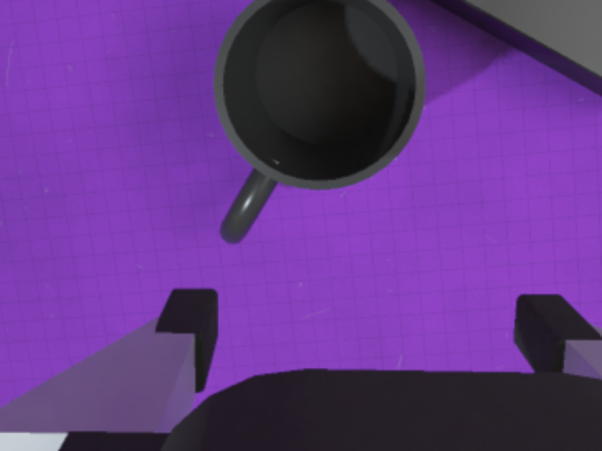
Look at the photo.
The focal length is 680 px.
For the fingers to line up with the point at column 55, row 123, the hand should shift twelve centimetres left.
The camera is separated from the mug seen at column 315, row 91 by twenty-nine centimetres.
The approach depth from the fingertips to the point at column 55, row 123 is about seventeen centimetres.
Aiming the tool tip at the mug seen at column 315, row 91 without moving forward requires one centimetre left and three centimetres up.
